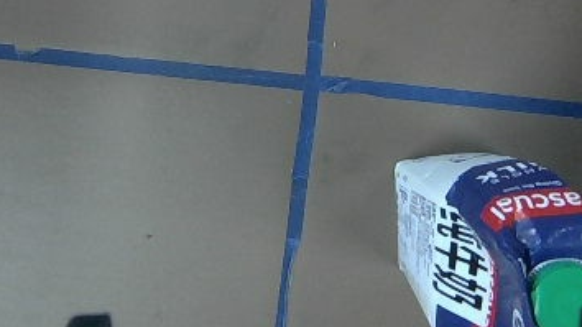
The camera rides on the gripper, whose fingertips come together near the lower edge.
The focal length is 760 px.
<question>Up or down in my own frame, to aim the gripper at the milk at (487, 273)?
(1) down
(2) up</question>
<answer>1</answer>
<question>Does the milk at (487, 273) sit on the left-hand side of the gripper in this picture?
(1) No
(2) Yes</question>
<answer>1</answer>
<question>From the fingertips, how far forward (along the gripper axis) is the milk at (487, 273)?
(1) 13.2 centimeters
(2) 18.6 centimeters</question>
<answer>2</answer>
